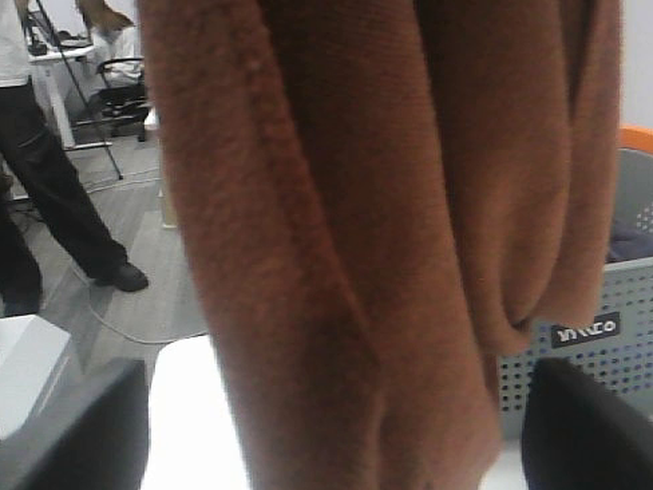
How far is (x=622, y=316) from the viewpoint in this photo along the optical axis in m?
0.491

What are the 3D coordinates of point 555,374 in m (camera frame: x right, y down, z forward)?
(0.037, 0.021, 0.109)

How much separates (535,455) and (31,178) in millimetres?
2772

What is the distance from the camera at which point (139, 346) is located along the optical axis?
7.848 ft

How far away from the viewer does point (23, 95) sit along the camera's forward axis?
249.0cm

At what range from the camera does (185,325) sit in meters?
2.494

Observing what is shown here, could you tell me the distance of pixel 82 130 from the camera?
4840mm

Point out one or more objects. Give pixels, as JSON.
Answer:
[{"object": "hanging towel", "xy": [364, 204]}]

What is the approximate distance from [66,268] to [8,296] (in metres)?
0.405

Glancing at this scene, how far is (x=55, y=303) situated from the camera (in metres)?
2.830

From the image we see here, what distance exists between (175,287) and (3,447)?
2.795 meters

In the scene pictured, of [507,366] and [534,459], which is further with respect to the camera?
[507,366]

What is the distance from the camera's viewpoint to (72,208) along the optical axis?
272.2 centimetres

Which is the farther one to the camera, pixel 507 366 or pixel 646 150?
pixel 646 150

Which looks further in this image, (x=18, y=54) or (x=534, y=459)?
(x=18, y=54)

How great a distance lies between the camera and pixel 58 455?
85 millimetres

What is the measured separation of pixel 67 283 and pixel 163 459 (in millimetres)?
2615

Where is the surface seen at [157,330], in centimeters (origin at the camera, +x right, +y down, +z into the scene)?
(-62.4, 31.3, 249.1)
